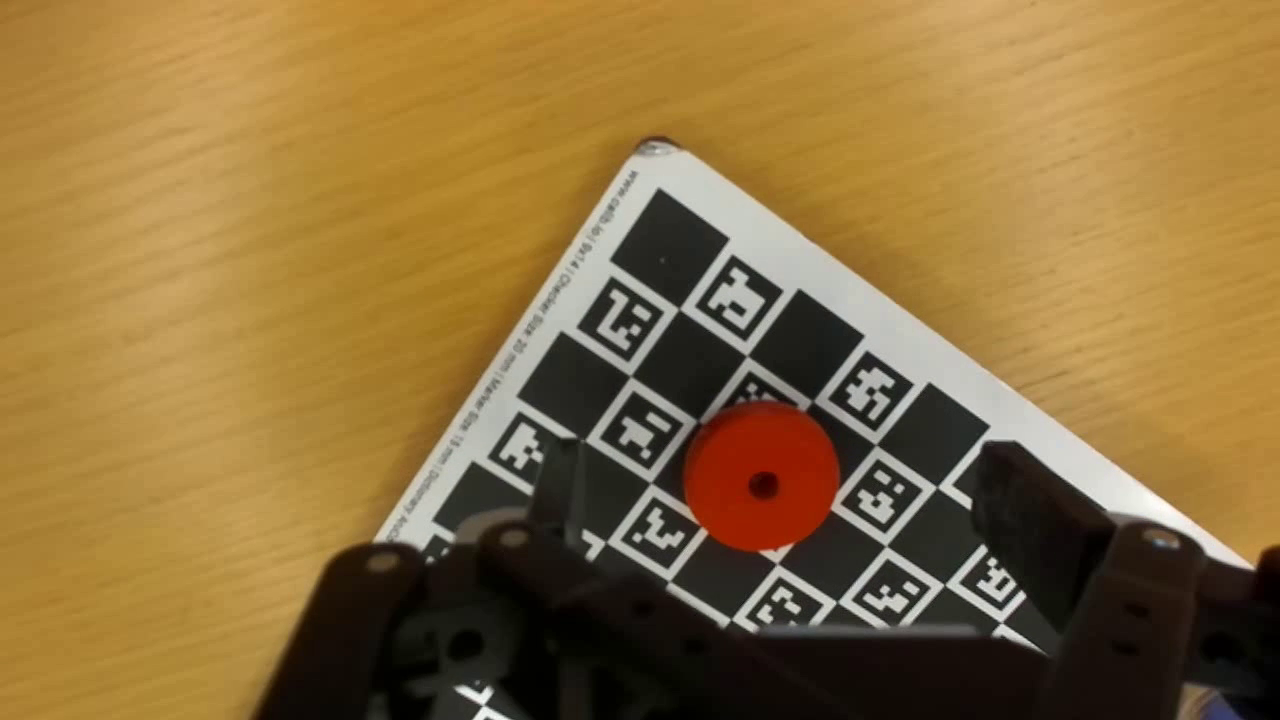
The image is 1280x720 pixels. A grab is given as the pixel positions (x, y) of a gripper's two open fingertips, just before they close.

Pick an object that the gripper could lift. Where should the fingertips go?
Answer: [[647, 513], [870, 422]]

